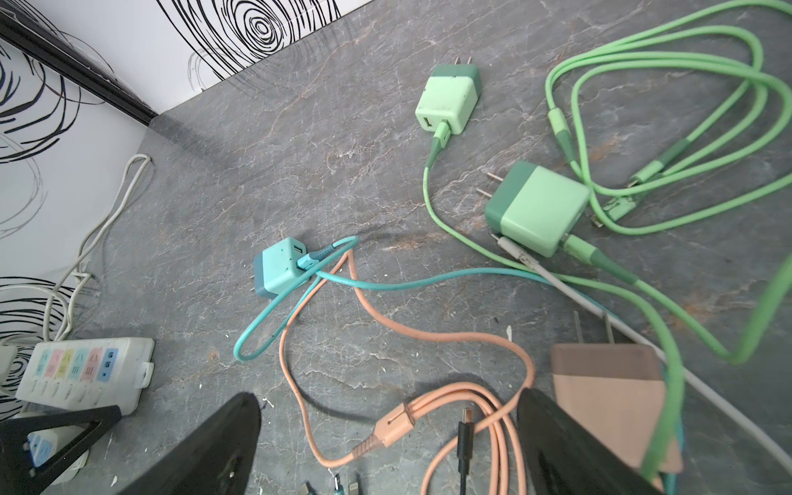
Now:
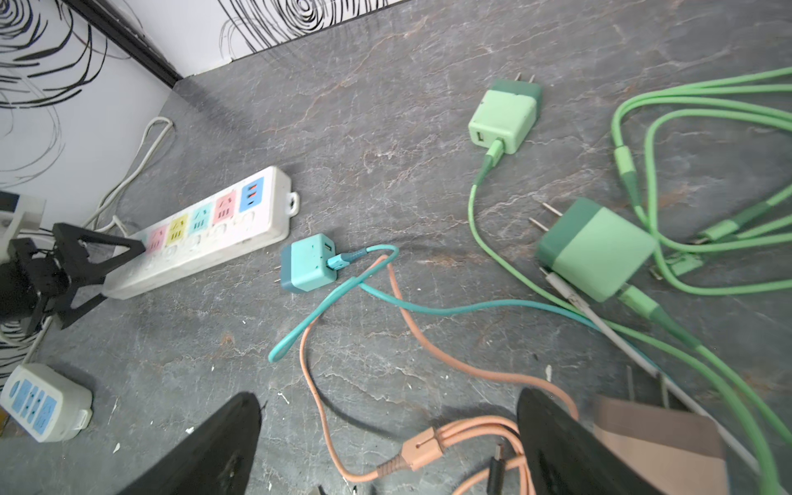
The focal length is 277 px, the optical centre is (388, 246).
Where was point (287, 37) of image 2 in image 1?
[251, 61]
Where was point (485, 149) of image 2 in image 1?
[433, 132]
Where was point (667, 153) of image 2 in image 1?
[597, 109]
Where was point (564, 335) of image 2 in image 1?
[520, 295]
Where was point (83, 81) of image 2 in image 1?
[60, 129]
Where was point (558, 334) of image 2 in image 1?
[515, 295]
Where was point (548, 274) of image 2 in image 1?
[499, 238]
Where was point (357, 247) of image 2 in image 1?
[325, 245]
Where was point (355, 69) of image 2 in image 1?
[314, 80]
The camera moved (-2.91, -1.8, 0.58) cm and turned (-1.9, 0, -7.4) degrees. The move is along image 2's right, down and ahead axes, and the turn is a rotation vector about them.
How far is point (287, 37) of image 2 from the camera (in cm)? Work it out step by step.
Same point in image 1: (251, 61)
Lens distortion: small, but non-square pixels can throw off triangulation
Estimated depth ≈ 51.1 cm
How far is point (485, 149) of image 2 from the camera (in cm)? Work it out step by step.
Same point in image 1: (433, 132)
Lens distortion: small
Without the rotation = (433, 132) rotated by (1.9, 0, 7.4) degrees = (449, 128)
Disparity in x = 449 - 485 = -36 px
Pixels from centre = 449 - 388 = 61 px
Depth = (focal length * move right - pixels from centre * move ahead) / disparity = (277 * (-2.91) - 61 * 0.58) / (-36) = (-806.07 - 35.38) / (-36) = -841.45 / (-36) = 23.4 cm
